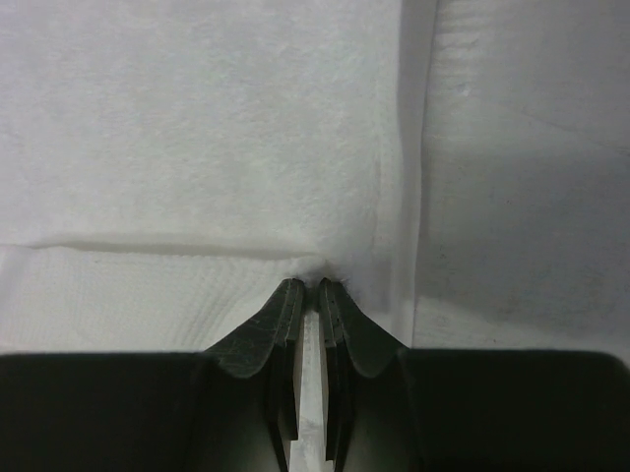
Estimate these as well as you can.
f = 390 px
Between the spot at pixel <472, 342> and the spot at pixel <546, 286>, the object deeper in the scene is the spot at pixel <472, 342>.
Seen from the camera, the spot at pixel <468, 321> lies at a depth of 5.9 inches.
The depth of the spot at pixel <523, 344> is 5.7 inches.
